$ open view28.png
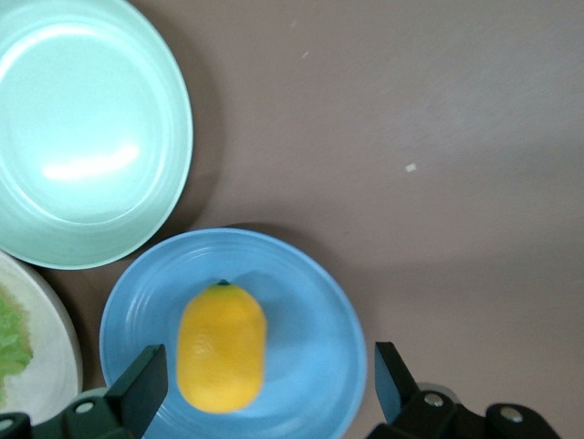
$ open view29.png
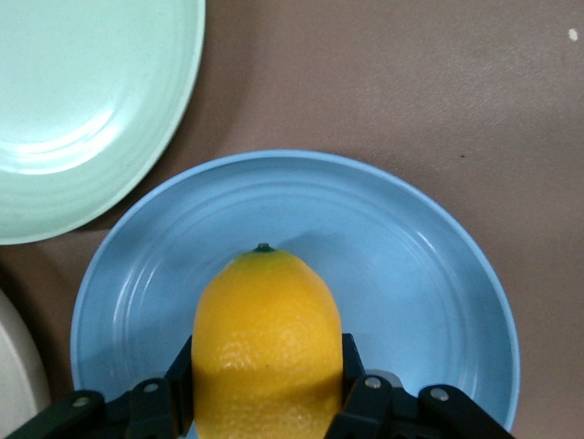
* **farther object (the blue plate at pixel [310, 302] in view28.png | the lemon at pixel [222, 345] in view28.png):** blue plate
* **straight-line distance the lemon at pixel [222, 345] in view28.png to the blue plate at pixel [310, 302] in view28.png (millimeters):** 73
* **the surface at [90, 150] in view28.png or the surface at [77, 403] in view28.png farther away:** surface at [90, 150] in view28.png
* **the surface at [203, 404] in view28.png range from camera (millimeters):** 221
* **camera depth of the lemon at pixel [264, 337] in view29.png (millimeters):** 115
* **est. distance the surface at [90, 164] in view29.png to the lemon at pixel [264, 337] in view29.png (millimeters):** 115
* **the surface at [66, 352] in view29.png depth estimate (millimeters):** 195
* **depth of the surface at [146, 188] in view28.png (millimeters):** 257
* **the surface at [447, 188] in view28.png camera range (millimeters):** 250
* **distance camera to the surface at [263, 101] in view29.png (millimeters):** 164
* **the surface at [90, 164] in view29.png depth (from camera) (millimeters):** 161
